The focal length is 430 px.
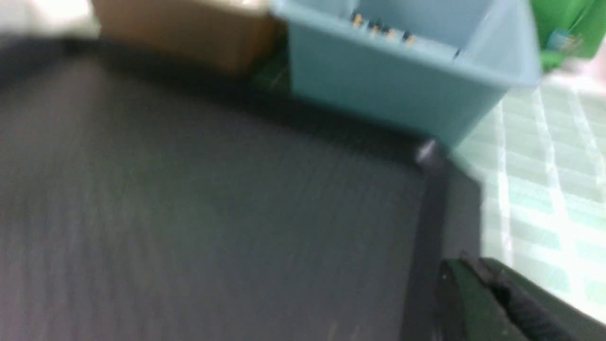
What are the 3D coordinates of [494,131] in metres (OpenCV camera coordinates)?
(0.188, -0.048, 0.442)

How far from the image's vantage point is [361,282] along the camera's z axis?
0.270 metres

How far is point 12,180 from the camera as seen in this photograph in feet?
0.981

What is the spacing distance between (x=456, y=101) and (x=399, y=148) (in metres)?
0.063

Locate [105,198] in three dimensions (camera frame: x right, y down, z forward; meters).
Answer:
(-0.142, 0.014, 0.298)

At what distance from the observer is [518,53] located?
0.383 m

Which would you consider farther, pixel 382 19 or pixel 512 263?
pixel 382 19

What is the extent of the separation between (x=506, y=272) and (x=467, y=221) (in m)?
0.202

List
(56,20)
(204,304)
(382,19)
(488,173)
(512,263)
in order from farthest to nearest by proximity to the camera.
(382,19) > (56,20) > (488,173) > (512,263) > (204,304)

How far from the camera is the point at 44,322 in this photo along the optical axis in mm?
225

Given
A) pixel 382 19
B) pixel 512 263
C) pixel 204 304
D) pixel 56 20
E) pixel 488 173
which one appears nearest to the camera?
pixel 204 304

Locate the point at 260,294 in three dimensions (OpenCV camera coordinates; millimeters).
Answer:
(-30, 69, 254)

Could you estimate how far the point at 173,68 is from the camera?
16.56 inches

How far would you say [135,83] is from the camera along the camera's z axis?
1.349ft

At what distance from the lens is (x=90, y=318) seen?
0.756 feet

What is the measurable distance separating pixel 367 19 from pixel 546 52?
237mm

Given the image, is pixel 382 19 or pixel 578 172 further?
pixel 382 19

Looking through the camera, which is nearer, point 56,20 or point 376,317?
point 376,317

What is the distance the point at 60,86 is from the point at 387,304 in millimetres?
343

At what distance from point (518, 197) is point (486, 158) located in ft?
0.174

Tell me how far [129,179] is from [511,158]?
13.19 inches

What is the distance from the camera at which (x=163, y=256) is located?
10.49 inches

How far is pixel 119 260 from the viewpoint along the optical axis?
26.1 cm
